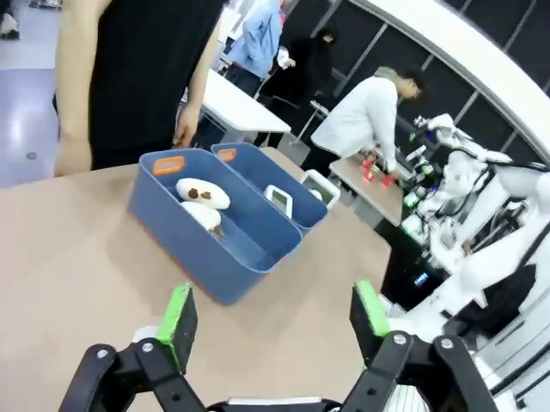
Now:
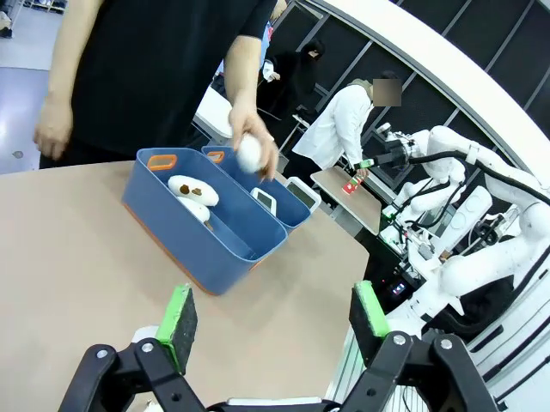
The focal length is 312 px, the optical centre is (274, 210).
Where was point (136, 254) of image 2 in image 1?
[142, 266]
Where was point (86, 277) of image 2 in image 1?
[90, 294]
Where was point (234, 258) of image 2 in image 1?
[243, 269]
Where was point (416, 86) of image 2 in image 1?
[434, 68]
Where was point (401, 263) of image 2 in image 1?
[423, 254]
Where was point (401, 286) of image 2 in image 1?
[423, 276]
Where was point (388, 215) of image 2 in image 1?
[410, 204]
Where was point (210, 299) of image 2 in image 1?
[219, 309]
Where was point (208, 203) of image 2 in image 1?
[218, 207]
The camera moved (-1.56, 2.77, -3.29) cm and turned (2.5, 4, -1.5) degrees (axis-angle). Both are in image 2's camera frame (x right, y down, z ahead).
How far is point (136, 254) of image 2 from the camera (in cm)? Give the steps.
In image 1: (142, 266)
Lens distortion: too large to triangulate
Depth by eye ≈ 44.4 cm
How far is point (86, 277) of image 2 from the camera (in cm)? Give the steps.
In image 1: (90, 294)
Lens distortion: too large to triangulate
Depth by eye ≈ 35.3 cm
